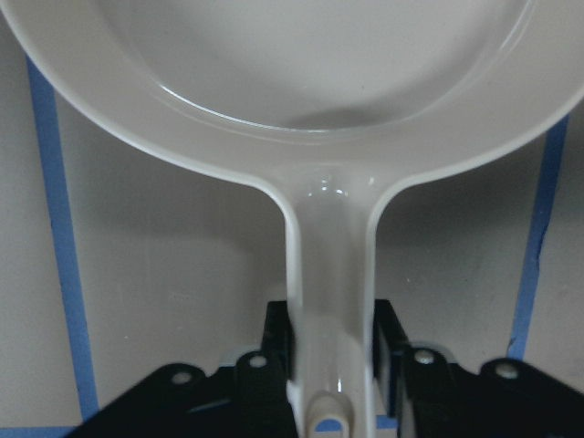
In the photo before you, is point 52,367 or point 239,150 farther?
point 52,367

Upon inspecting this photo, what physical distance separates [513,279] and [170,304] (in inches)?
7.14

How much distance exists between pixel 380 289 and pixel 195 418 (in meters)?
0.14

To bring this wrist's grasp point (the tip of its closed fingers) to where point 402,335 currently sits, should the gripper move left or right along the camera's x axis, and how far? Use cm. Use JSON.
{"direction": "right", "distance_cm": 1.9}

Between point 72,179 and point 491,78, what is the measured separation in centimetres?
19.5

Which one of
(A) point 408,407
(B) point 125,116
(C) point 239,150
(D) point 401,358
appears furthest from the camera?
(C) point 239,150

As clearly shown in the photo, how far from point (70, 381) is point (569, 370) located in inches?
11.05

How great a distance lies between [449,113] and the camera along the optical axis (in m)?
0.19

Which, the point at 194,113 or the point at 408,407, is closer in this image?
the point at 408,407

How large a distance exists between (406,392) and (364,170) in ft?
0.26

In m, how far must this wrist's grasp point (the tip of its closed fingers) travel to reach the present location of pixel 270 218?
0.07

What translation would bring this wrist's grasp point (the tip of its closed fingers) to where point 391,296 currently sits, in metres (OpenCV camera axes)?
(0.038, 0.003, 0.067)

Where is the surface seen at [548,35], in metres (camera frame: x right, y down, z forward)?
(0.102, -0.075, 0.173)

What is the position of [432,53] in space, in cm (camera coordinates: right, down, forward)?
(5.9, -7.3, 18.9)

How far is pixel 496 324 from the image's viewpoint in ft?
0.77

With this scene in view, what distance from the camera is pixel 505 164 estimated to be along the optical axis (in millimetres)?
211

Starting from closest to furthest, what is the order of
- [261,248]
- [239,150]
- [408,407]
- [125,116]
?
[408,407]
[125,116]
[239,150]
[261,248]

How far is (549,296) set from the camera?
0.23 metres

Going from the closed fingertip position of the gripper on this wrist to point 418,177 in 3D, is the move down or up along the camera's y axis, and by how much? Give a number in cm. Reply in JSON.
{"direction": "up", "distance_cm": 5.2}

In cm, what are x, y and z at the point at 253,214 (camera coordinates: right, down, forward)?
(-2.3, -0.1, 20.9)

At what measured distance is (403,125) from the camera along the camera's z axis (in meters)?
0.20

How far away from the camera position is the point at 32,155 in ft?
0.64

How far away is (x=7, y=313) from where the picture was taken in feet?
0.70

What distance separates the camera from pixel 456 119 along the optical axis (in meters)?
0.18

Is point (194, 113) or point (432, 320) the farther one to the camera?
point (432, 320)

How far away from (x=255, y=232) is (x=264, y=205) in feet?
0.05

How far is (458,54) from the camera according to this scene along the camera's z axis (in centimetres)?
18.9
